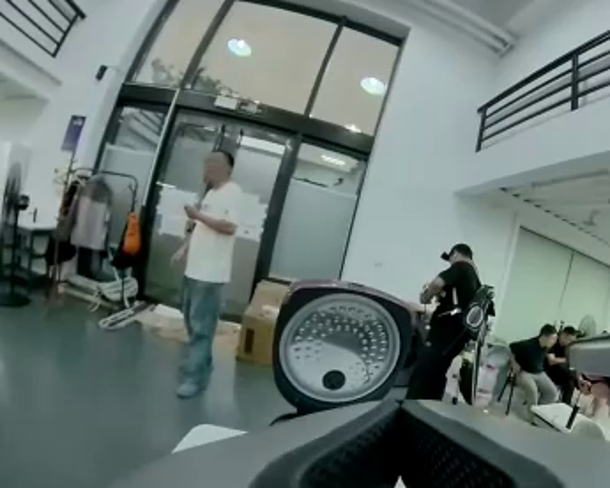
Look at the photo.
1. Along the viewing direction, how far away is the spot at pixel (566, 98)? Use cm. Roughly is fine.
I'd say 149cm.
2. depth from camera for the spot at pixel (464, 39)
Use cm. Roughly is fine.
Approximately 297cm.
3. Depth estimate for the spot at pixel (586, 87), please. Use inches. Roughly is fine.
52in from the camera.
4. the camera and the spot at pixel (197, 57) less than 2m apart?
nope
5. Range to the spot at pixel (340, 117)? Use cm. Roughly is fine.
Somewhere near 334cm.
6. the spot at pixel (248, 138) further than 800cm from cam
nope
